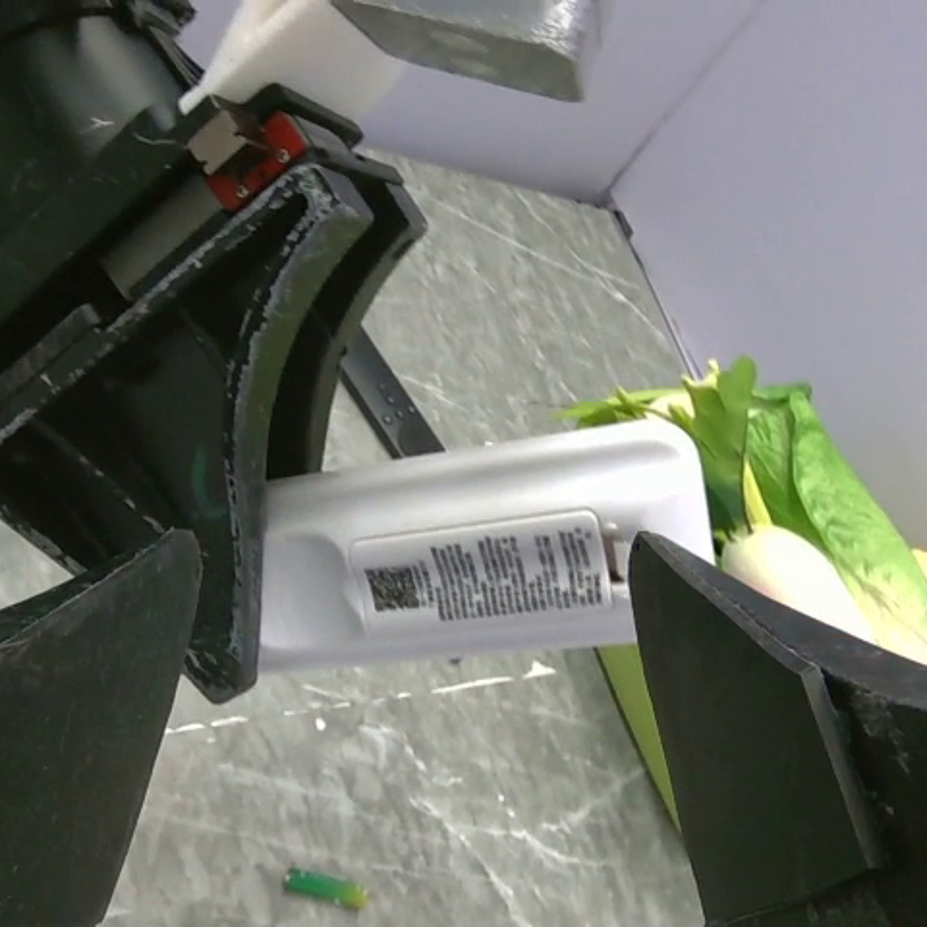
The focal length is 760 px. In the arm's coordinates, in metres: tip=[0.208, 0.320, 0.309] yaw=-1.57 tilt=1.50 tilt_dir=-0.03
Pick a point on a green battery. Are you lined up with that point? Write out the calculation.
Green battery: pixel (321, 887)
Where the gripper would land if lowered straight down: (354, 609)
Gap right in the picture ≈ 0.087 m, ignoring height (the point only appears left of the landing spot because of the viewpoint)
Gap up in the picture ≈ -0.028 m
Picture right, in the arm's axes = (cos(yaw), sin(yaw)) = (cos(-1.57), sin(-1.57)) = (0.001, -1.000)
Picture up, in the arm's axes = (-sin(yaw), cos(yaw)) = (1.000, 0.001)
Move = gap right * picture right + gap up * picture up = 0.087 * (0.001, -1.000) + (-0.028) * (1.000, 0.001) = (-0.028, -0.087) m
Target = tip + move = (0.208, 0.320) + (-0.028, -0.087) = (0.180, 0.233) m
Length of the move = sqrt((-0.028)^2 + (-0.087)^2) = 0.091 m
Lined up (within 0.02 m)? 0.091 >= 0.02, so no
